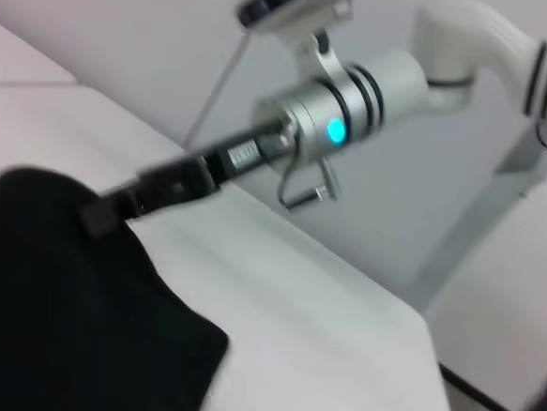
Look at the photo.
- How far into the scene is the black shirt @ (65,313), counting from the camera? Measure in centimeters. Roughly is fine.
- Approximately 34 cm.
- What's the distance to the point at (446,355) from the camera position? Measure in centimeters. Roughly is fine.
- Roughly 254 cm from the viewpoint.
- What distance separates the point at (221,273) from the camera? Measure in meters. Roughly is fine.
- Maybe 0.55 m.
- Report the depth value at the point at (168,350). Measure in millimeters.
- Approximately 372 mm.
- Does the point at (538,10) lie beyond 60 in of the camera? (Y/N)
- N.
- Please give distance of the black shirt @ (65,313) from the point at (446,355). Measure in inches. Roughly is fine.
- Estimated: 96 in.
